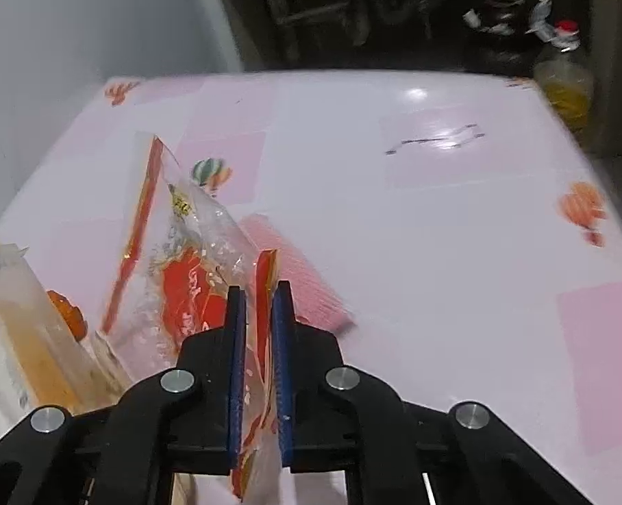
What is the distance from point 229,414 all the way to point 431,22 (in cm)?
141.3

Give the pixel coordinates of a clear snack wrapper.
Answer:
(185, 285)

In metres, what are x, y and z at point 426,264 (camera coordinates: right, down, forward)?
(0.071, 0.009, 0.254)

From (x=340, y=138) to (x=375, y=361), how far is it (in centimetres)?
20.5

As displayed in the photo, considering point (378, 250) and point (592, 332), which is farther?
point (378, 250)

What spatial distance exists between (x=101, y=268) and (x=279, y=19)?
135.7 centimetres

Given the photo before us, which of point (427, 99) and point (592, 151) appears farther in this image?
point (592, 151)

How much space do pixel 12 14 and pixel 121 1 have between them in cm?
28.5

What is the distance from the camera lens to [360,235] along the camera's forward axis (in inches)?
11.01

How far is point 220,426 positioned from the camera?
0.072 metres

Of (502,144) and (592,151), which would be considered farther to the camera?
(592,151)

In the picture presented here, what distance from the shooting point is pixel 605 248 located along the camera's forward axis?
0.736 feet

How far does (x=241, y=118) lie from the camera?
0.407m

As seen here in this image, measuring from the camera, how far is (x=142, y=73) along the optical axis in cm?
71.2

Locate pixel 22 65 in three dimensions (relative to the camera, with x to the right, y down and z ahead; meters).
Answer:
(-0.382, -0.241, 0.422)

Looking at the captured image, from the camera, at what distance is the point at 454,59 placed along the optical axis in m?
1.272

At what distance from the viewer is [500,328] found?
0.703ft

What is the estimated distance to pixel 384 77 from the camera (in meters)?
0.408
